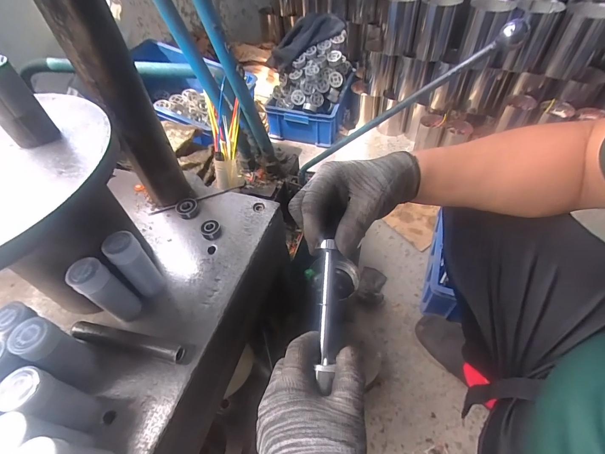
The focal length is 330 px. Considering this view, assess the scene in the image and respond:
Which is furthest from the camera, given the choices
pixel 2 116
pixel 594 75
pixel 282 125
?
pixel 282 125

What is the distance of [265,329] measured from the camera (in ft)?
2.393

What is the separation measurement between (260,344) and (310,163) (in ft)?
1.373

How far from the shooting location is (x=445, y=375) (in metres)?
0.758

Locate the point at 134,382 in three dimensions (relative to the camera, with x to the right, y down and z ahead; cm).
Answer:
(-18.9, 17.5, 36.6)

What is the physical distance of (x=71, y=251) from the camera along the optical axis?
1.115ft

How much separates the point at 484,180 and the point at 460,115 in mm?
902

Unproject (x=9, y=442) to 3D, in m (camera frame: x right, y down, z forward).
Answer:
(-0.222, 0.163, 0.247)

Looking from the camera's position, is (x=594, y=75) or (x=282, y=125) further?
(x=282, y=125)

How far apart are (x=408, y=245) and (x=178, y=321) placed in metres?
0.744

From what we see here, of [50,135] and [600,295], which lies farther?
[600,295]

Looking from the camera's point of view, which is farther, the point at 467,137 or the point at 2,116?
the point at 467,137

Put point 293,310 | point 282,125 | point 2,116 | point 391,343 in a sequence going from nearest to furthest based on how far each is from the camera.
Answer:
point 2,116, point 293,310, point 391,343, point 282,125

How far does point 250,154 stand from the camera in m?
0.688

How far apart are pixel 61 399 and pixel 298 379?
22.9 cm

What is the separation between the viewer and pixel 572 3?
869 millimetres

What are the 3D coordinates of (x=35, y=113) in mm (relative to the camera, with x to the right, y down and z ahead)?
(-247, -105, 302)

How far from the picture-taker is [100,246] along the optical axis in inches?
14.14

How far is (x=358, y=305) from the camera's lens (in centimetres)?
87.7

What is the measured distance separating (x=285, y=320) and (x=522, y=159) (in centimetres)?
53.7

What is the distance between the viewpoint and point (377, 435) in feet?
2.265

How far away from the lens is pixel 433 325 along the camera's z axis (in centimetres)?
79.8

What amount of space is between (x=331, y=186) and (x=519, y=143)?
0.230 m
